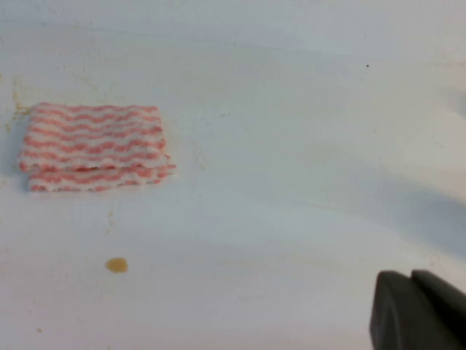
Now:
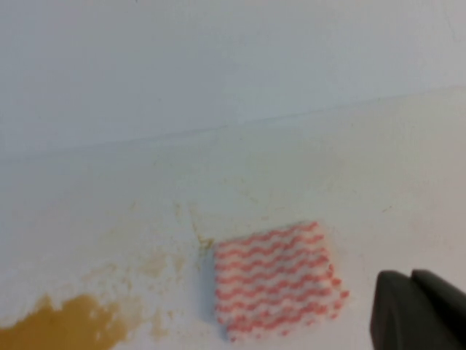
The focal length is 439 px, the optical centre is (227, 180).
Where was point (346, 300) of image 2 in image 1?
[172, 170]
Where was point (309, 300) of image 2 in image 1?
[133, 160]
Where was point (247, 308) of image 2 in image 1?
[60, 159]
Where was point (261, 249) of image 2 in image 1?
[90, 116]
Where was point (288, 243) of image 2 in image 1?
[123, 115]
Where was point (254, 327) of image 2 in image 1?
[63, 179]
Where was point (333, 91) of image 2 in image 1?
[196, 18]
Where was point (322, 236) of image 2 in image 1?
[159, 118]
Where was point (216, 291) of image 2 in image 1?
[25, 138]
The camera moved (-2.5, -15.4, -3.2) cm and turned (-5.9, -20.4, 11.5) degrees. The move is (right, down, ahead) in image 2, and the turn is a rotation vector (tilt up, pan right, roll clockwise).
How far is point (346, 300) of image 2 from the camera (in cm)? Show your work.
In image 1: (172, 170)
Lens distortion: small
Without the rotation = (172, 170) rotated by (5.9, 20.4, -11.5) degrees = (324, 119)
Disparity in y = 119 - 300 = -181 px
Pixels from centre = 119 - 180 = -61 px
Depth = (focal length × move down - pixels from centre × move ahead) / disparity = (439 × (-15.4) - (-61) × (-3.2)) / (-181) = (-6760.6 - 195.2) / (-181) = -6955.8 / (-181) = 38.4 cm
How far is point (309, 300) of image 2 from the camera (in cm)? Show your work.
In image 1: (133, 160)
Lens distortion: small
Without the rotation = (133, 160) rotated by (5.9, 20.4, -11.5) degrees = (283, 118)
Disparity in y = 118 - 300 = -182 px
Pixels from centre = 118 - 180 = -62 px
Depth = (focal length × move down - pixels from centre × move ahead) / disparity = (439 × (-15.4) - (-62) × (-3.2)) / (-182) = (-6760.6 - 198.4) / (-182) = -6959 / (-182) = 38.2 cm
